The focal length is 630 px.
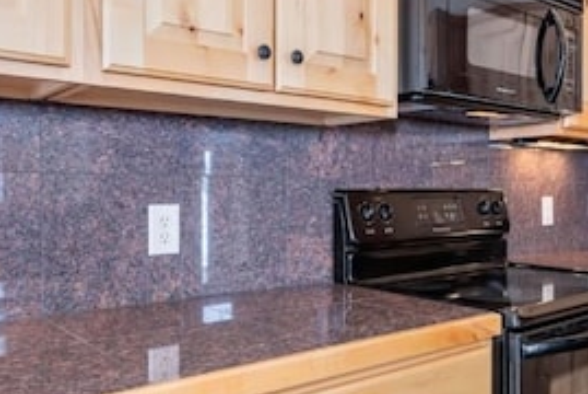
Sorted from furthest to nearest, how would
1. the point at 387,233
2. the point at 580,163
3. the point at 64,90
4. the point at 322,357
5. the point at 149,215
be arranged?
the point at 580,163
the point at 387,233
the point at 149,215
the point at 64,90
the point at 322,357

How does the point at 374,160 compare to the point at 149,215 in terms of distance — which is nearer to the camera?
the point at 149,215

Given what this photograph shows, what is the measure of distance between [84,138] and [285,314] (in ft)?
1.89

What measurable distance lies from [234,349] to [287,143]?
30.0 inches

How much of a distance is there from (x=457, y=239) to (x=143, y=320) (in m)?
1.08

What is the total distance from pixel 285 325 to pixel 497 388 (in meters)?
0.50

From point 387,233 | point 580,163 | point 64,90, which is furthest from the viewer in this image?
point 580,163

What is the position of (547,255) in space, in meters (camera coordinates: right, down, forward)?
(1.02, 0.23, 2.41)

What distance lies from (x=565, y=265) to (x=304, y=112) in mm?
1112

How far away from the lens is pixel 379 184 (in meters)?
1.91

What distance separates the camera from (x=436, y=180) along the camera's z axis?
6.75ft

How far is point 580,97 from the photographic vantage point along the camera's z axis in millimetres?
1963

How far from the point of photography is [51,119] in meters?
1.41

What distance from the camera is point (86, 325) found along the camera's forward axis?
130 centimetres

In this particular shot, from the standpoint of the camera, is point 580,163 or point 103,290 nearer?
point 103,290

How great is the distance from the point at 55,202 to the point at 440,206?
3.67ft

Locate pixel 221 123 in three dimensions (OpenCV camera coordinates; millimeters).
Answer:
(-170, -183, 1622)

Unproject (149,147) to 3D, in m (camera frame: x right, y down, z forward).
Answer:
(-0.32, -0.11, 1.52)

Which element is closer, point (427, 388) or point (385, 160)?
point (427, 388)

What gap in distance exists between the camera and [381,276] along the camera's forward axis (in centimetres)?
181

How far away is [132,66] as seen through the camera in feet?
3.97

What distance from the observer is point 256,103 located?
55.2 inches

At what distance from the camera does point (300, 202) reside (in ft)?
5.71
